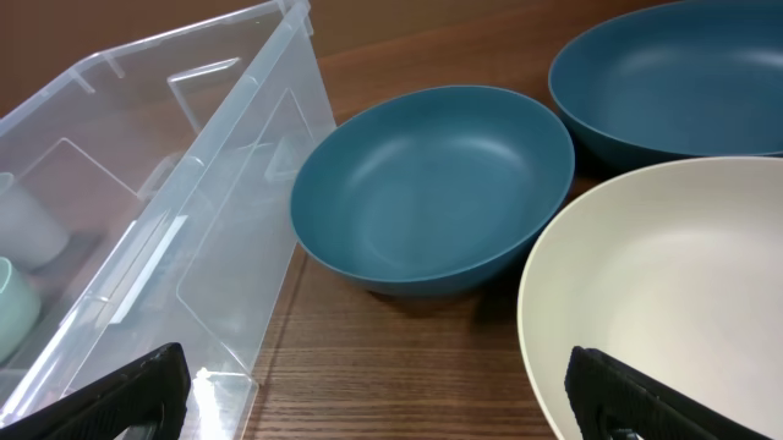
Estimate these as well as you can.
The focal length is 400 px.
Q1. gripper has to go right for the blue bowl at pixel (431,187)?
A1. yes

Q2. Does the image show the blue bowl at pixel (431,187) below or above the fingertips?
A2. above

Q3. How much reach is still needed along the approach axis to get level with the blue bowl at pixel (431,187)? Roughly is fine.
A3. 10 inches

